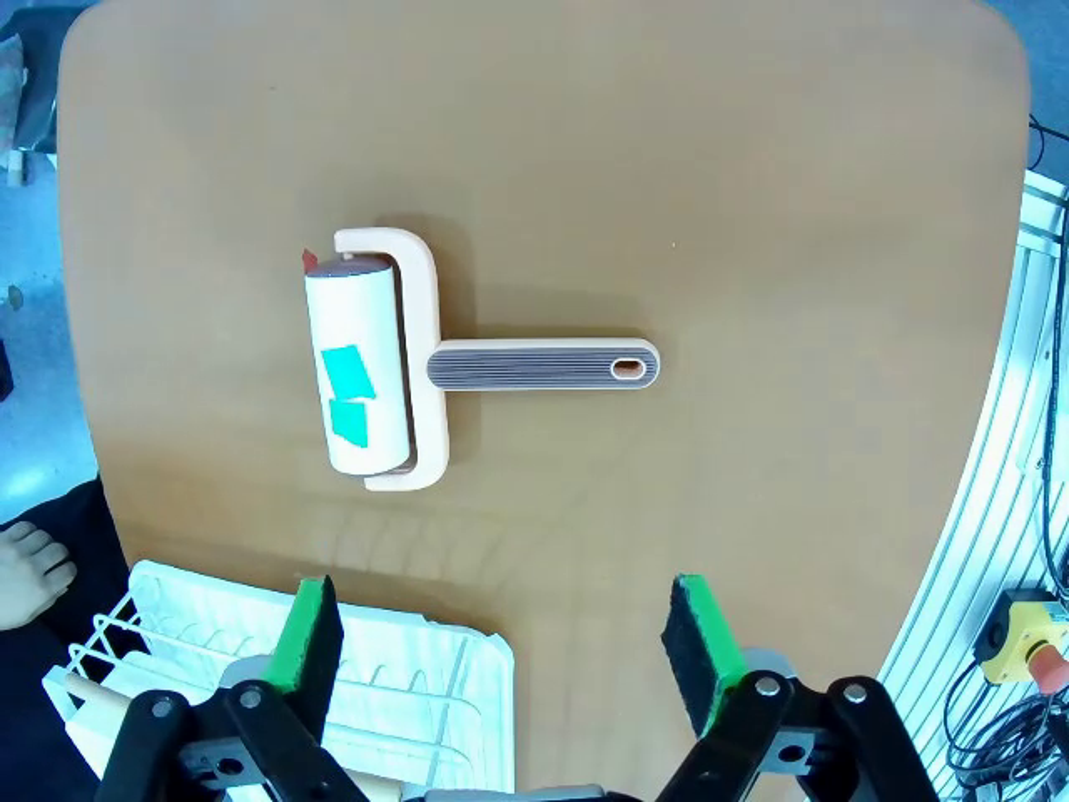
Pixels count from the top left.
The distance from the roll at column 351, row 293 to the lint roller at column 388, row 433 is 3 inches.
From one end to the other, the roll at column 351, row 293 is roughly 4 inches.
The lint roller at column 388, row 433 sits 12 inches from the camera.
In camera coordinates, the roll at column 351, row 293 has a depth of 10 inches.
